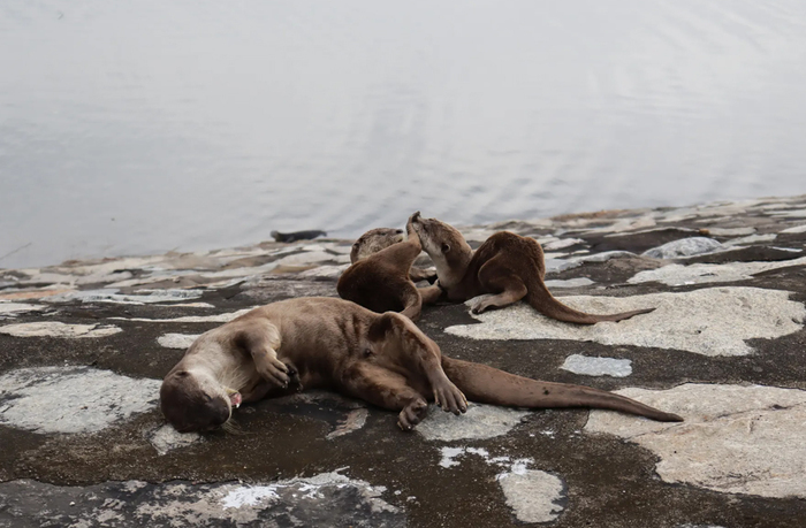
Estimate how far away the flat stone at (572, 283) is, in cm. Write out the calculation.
Endpoints: (545, 284), (594, 281)
Actual size: about 32.0 cm
Size in the image = sqrt((594 - 545)^2 + (284 - 281)^2) = 49 px
Focal length: about 840 px
Distance = focal length * actual size / size in the image = 840 * 32.0 / 49 = 548.6 cm
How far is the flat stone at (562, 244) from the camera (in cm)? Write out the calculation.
Endpoints: (543, 247), (581, 238)
Actual size: about 36.0 cm
Size in the image = sqrt((581 - 543)^2 + (247 - 238)^2) = 39 px
Distance = focal length * actual size / size in the image = 840 * 36.0 / 39 = 775.4 cm
